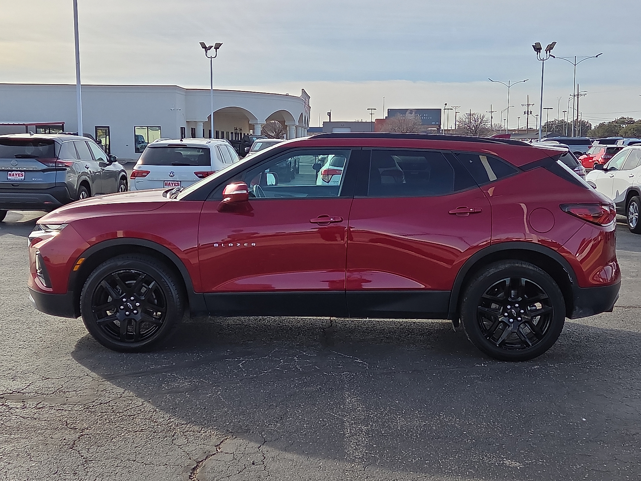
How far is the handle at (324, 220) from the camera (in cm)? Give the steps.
Endpoints: (309, 220), (342, 219)
True size ≈ 24.5 cm
Size in the image = √((342 - 309)² + (220 - 219)²) = 33 px
Focal length ≈ 780 px
Distance = focal length × true size / size in the image = 780 × 24.5 / 33 = 579.1 cm
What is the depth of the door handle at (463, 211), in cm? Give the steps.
Endpoints: (448, 211), (481, 210)
True size ≈ 24.0 cm
Size in the image = √((481 - 448)² + (211 - 210)²) = 33 px
Distance = focal length × true size / size in the image = 780 × 24.0 / 33 = 567.3 cm
